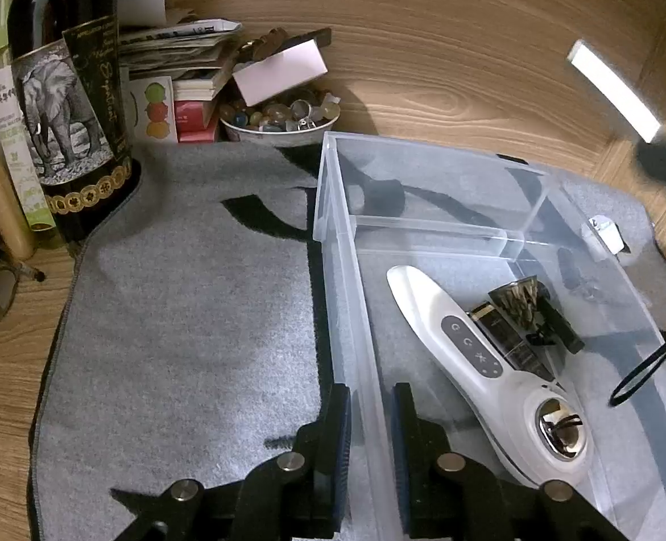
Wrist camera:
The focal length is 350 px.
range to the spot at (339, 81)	33.2 centimeters
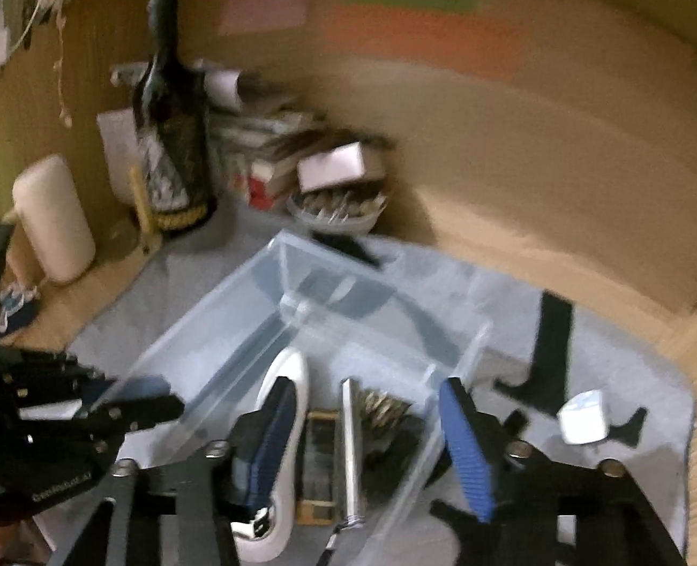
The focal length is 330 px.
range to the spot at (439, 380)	23.1 centimeters
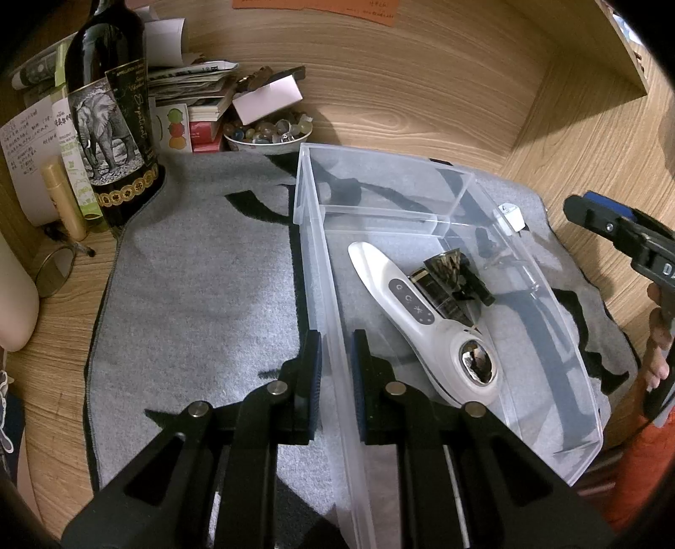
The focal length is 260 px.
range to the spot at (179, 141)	20.2 centimeters
